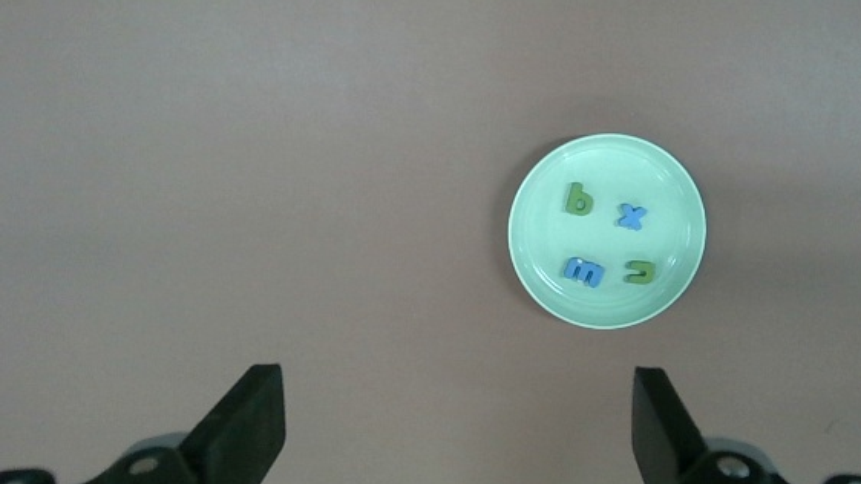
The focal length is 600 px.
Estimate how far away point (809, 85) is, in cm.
61.1
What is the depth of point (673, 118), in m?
0.614
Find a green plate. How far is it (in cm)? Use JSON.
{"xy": [607, 215], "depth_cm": 61.8}
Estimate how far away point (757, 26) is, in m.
0.605
